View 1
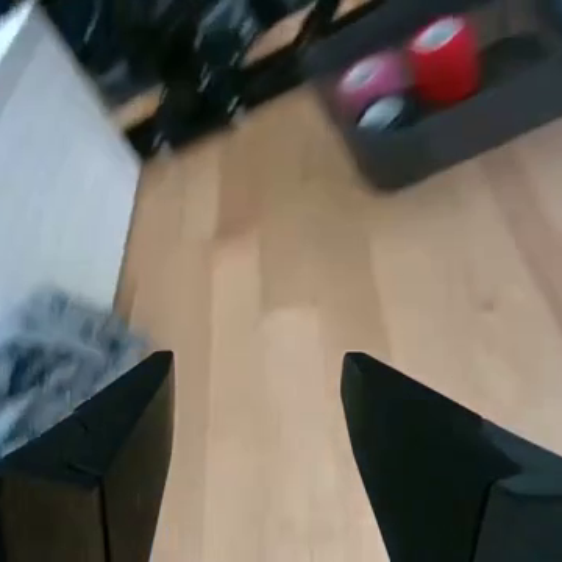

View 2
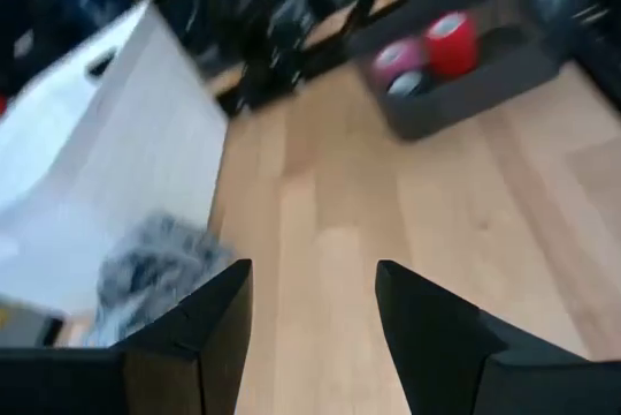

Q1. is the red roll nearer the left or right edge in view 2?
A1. Right.

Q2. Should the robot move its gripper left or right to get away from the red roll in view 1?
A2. Left.

